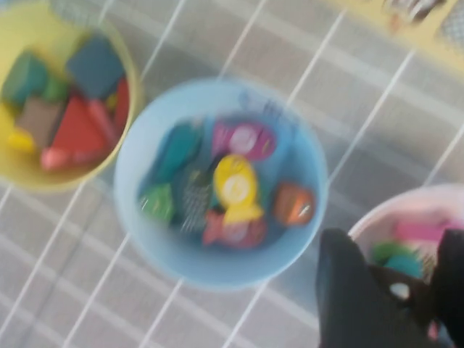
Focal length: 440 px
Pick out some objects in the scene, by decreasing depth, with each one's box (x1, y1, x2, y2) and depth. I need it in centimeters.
1. yellow bowl: [0, 1, 144, 191]; 30.9 cm
2. green toy: [41, 76, 68, 103]; 30.8 cm
3. green toy: [1, 51, 49, 107]; 30.7 cm
4. blue wooden block: [66, 36, 125, 99]; 29.5 cm
5. red wooden block: [41, 148, 108, 170]; 28.2 cm
6. red wooden block: [114, 78, 130, 134]; 27.8 cm
7. red wooden block: [88, 99, 119, 146]; 27.5 cm
8. red wooden block: [51, 96, 111, 154]; 27.3 cm
9. teal toy fish: [150, 123, 203, 183]; 27.2 cm
10. purple toy fish: [212, 122, 276, 160]; 26.9 cm
11. red toy fish: [203, 211, 267, 249]; 26.9 cm
12. blue bowl: [115, 79, 327, 290]; 26.7 cm
13. green toy: [141, 183, 175, 223]; 26.6 cm
14. yellow toy fish: [213, 154, 264, 224]; 25.7 cm
15. green toy: [371, 241, 415, 266]; 25.4 cm
16. pink bowl: [349, 184, 464, 260]; 25.2 cm
17. orange toy: [273, 183, 315, 225]; 25.1 cm

